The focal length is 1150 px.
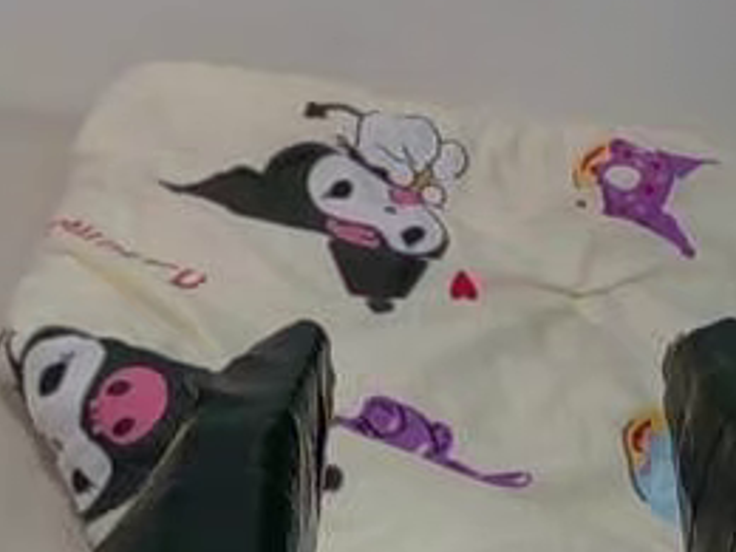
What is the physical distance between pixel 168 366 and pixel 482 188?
379 mm

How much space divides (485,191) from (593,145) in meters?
0.11

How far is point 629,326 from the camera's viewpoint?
0.77m

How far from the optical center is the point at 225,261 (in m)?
0.75

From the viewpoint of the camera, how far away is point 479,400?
26.73 inches

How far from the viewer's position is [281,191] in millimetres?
846

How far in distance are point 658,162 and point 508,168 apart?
0.12 m

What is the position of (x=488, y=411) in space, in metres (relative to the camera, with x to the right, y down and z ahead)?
(0.069, 0.079, 0.672)

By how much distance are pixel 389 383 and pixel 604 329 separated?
6.60 inches

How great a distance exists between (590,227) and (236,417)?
79.2cm

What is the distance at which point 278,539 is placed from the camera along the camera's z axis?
74mm

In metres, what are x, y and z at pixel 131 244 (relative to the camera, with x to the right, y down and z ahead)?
(-0.157, -0.021, 0.762)

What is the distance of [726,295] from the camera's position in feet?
2.67

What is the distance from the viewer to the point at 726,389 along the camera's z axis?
0.09m

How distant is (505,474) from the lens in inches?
24.81

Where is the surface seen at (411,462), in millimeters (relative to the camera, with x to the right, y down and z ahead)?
(20, 86, 536)

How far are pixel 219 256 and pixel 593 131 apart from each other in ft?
1.14

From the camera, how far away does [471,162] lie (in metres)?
0.90
